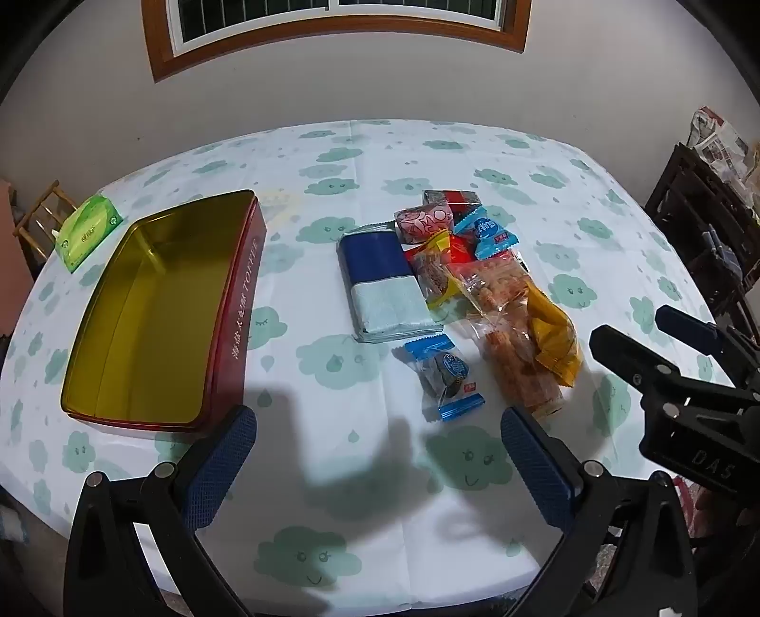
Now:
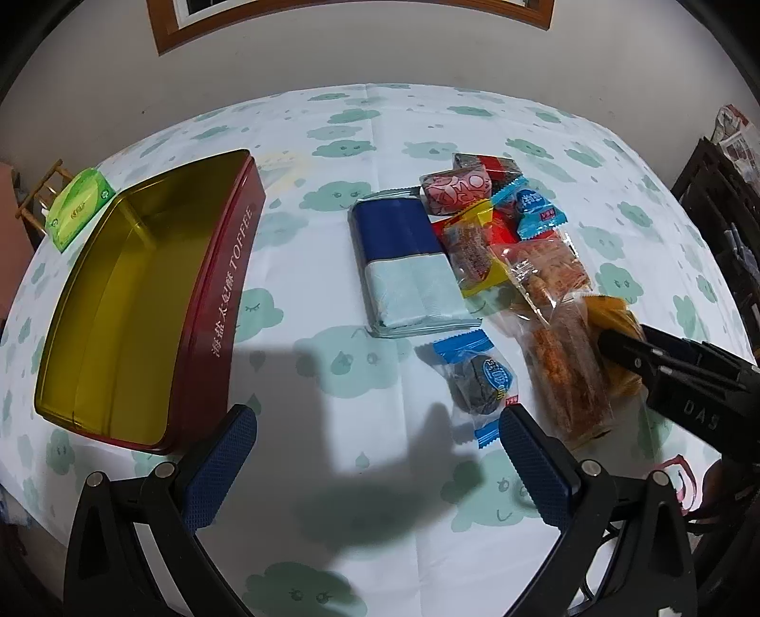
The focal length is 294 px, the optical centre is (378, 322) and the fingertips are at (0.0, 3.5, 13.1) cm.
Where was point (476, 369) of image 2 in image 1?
[438, 362]
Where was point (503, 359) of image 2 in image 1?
[461, 355]
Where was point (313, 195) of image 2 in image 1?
[307, 229]
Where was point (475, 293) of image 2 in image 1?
[438, 305]
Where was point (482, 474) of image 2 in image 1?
[450, 446]
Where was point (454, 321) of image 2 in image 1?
[421, 327]
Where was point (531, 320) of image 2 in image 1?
[484, 325]
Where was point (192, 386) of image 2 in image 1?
[219, 379]
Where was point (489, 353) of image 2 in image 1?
[450, 351]
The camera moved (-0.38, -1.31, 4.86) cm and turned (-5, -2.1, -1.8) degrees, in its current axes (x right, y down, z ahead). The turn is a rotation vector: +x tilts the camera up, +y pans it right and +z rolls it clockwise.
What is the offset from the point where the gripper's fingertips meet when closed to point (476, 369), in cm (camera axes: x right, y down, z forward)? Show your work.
Same point in image 1: (438, 362)
Lens distortion: small
Without the rotation = (438, 362) rotated by (5, 2.1, 1.8) degrees = (448, 338)
Parallax in y = 338 - 369 = -31 px
Pixels from centre = 338 - 322 = 16 px
Depth = (focal length * move down - pixels from centre * move ahead) / parallax = (294 * (-1.31) - 16 * 4.86) / (-31) = (-385.14 - 77.76) / (-31) = -462.9 / (-31) = 14.9 cm
Right of the camera ~ 5.2 cm
Down from the camera ~ 2.5 cm
Offset = (right, down, depth) - fingertips = (5.2, 2.5, 14.9) - (0.0, 3.5, 13.1) = (5.2, -1.0, 1.8) cm
Between the fingers? no
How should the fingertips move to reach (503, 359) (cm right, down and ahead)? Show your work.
Same point in image 1: (461, 355)
Lens distortion: too large to triangulate
Depth ~ 15.8 cm
Right of the camera ~ 7.2 cm
Down from the camera ~ 2.2 cm
Offset = (right, down, depth) - fingertips = (7.2, 2.2, 15.8) - (0.0, 3.5, 13.1) = (7.2, -1.3, 2.7) cm
Between the fingers? no
